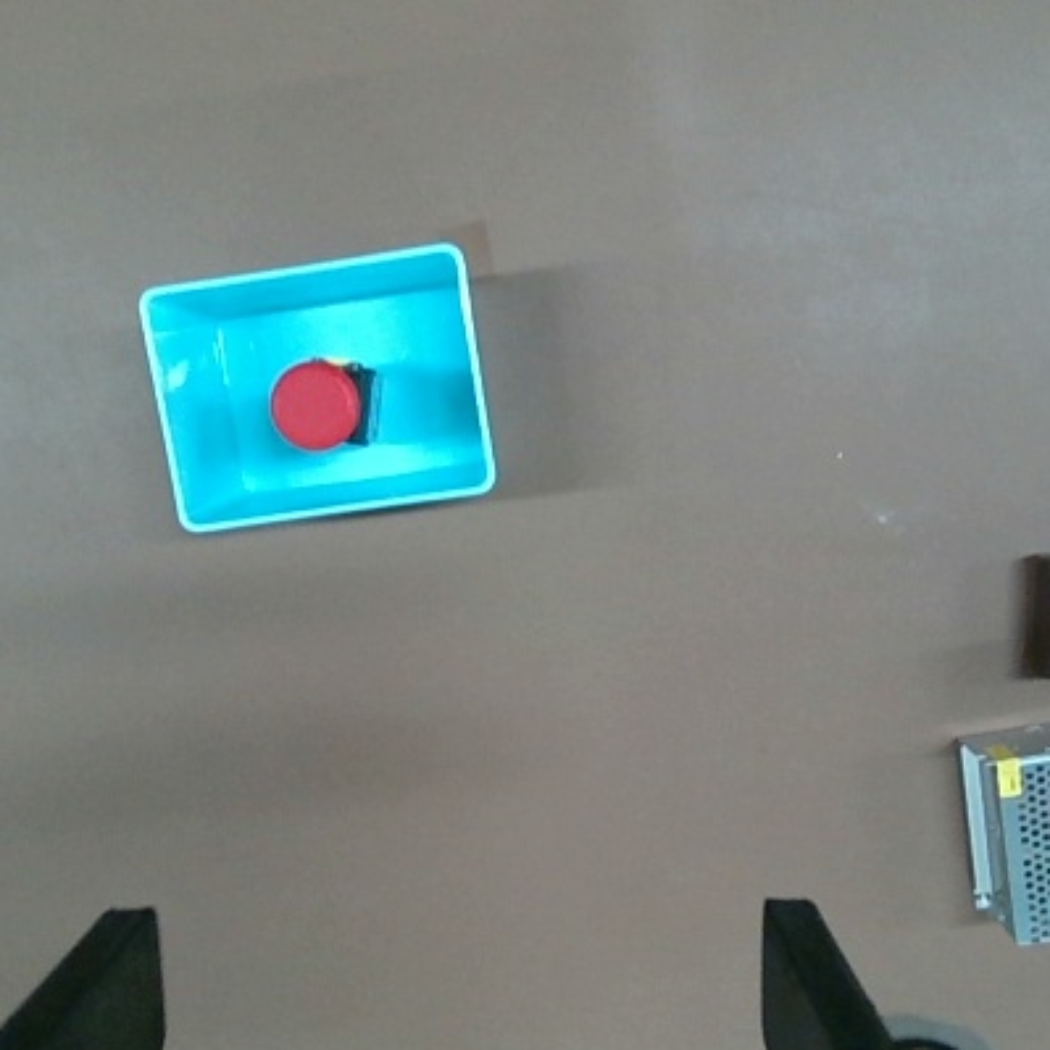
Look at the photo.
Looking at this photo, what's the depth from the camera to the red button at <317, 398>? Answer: About 0.437 metres from the camera.
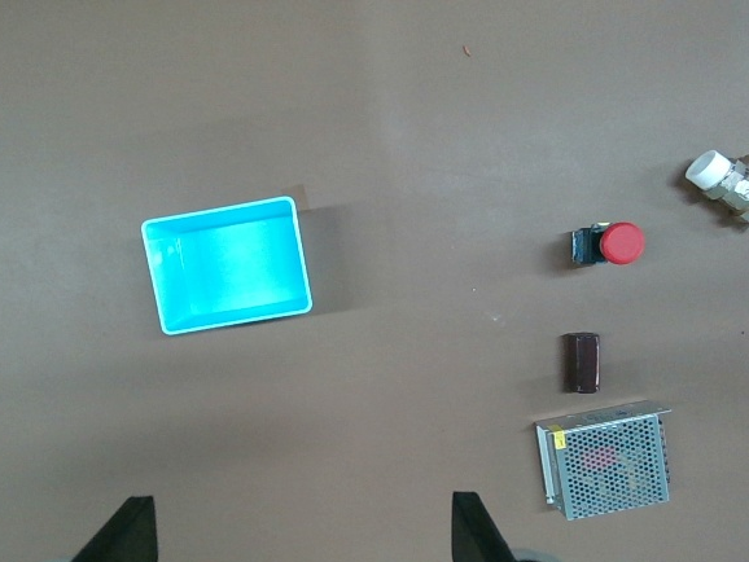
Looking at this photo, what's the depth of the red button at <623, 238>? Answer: About 0.456 metres from the camera.
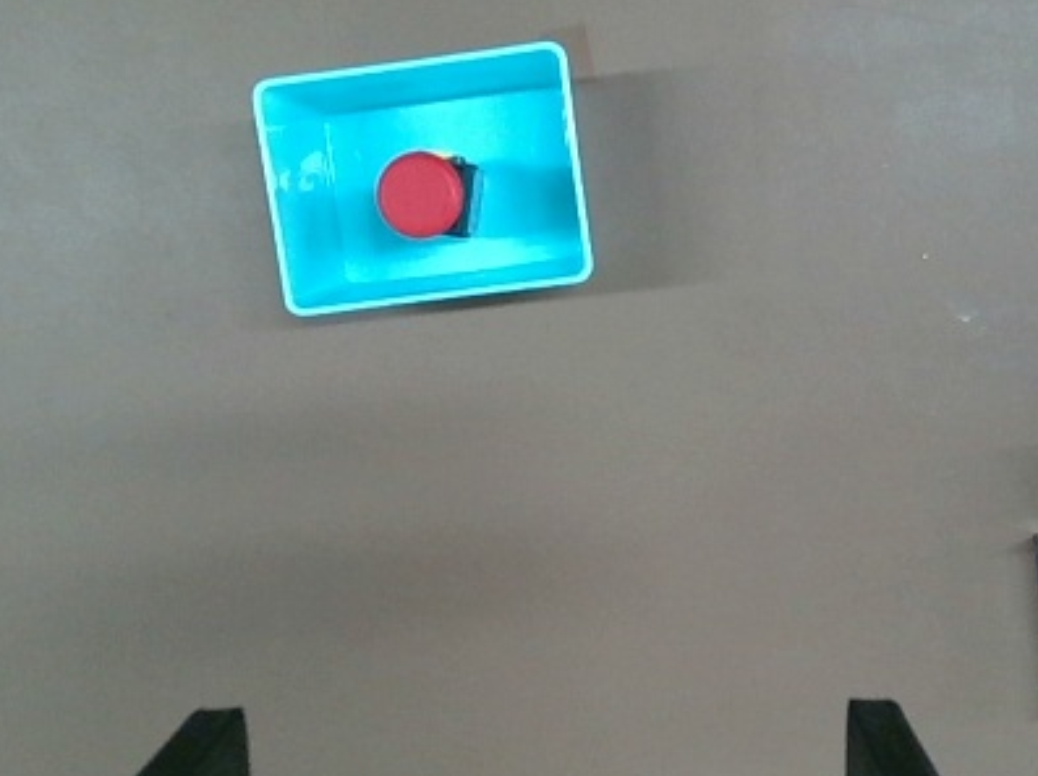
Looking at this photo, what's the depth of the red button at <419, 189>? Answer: About 0.450 metres from the camera.
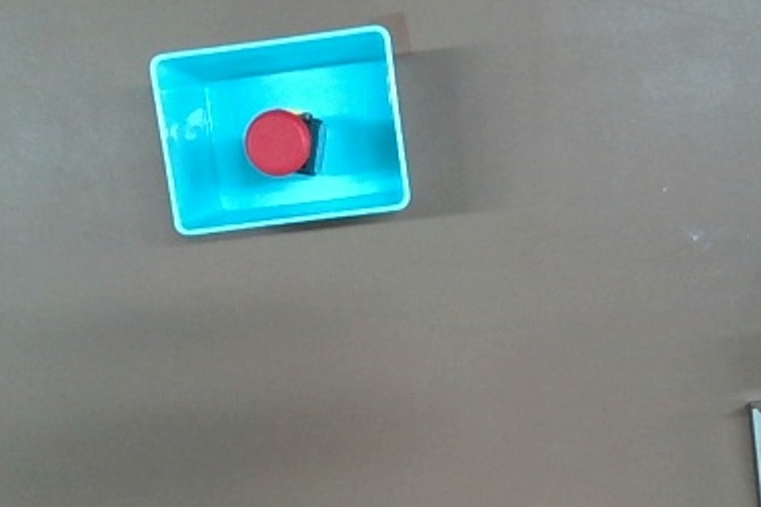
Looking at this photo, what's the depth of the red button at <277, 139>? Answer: About 0.451 metres from the camera.
